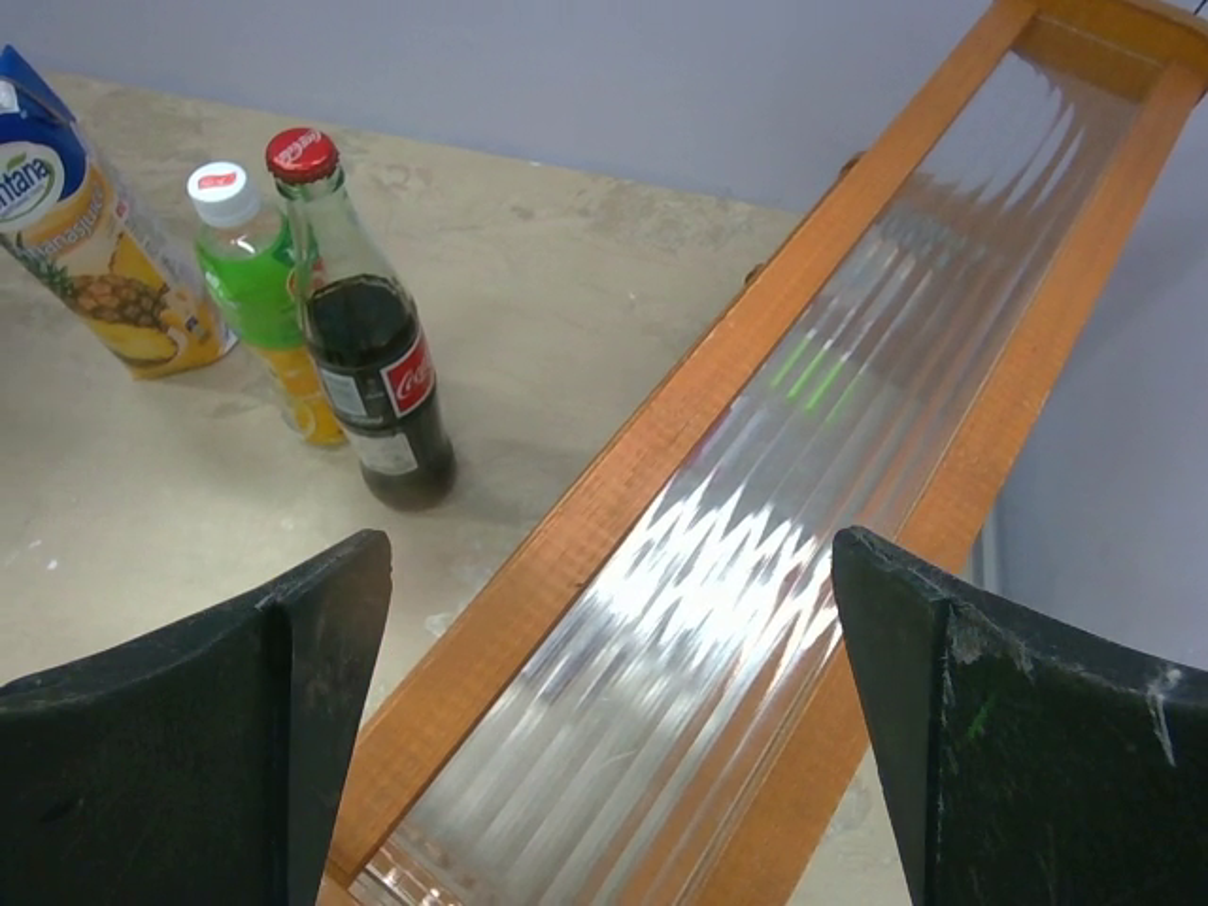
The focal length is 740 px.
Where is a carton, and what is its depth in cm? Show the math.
Pixel: (95, 248)
Edges: (31, 273), (125, 191)
Apparent size = sqrt((125 - 31)^2 + (273 - 191)^2) = 125 px
Physical size ≈ 7.5 cm
Distance from the camera = focal length * physical size / apparent size = 740 * 7.5 / 125 = 44.4 cm
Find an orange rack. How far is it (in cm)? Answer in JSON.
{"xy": [793, 472], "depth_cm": 24.5}
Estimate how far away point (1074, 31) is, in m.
0.360
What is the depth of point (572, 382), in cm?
59.2
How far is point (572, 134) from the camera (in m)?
0.684
